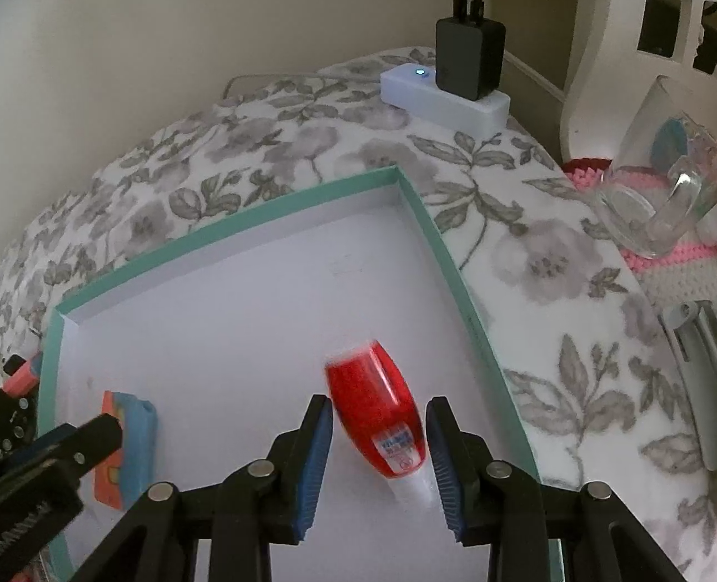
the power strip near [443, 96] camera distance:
24.4 centimetres.
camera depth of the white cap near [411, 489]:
13.5 centimetres.
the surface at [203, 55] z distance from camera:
33.9 centimetres.
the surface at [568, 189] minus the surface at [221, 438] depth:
5.1 centimetres.
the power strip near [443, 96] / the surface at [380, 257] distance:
15.8 centimetres.
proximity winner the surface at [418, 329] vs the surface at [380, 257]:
The surface at [418, 329].
